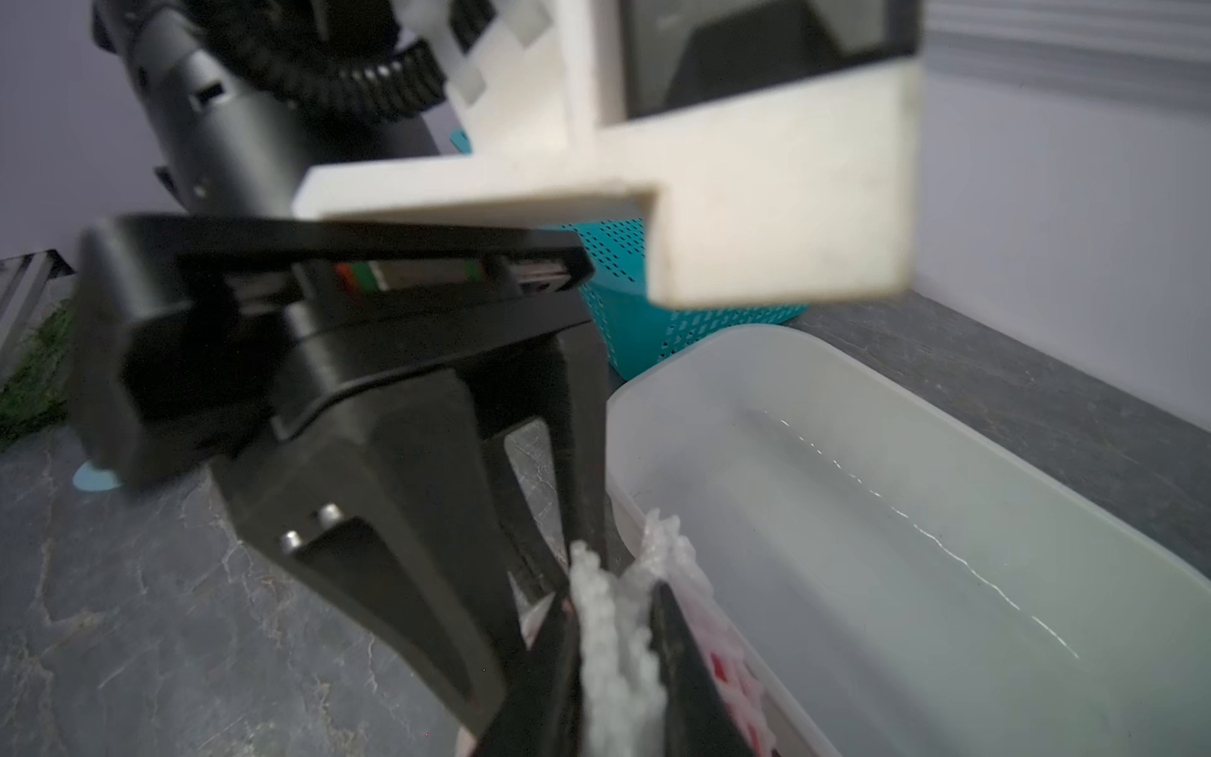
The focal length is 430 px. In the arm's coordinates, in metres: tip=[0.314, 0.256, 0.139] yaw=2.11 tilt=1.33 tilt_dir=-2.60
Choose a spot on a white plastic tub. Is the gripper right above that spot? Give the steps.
White plastic tub: at (948, 608)
Spot straight below the gripper: (610, 610)
Offset right in the picture ≈ 0.165 m
Offset up in the picture ≈ 0.049 m
Picture right, in the arm's axes = (cos(yaw), sin(yaw)) = (cos(2.11), sin(2.11)) = (-0.513, 0.858)
Picture up, in the arm's axes = (-sin(yaw), cos(yaw)) = (-0.858, -0.513)
Move = offset right · picture right + offset up · picture up = 0.165 · (-0.513, 0.858) + 0.049 · (-0.858, -0.513) = (-0.127, 0.116) m
New position = tip + move = (0.314, 0.256) + (-0.127, 0.116) = (0.187, 0.372) m
Length of the move = √((-0.127)² + 0.116²) = 0.172 m
Lined up (within 0.02 m)? 0.172 ≥ 0.02, so no
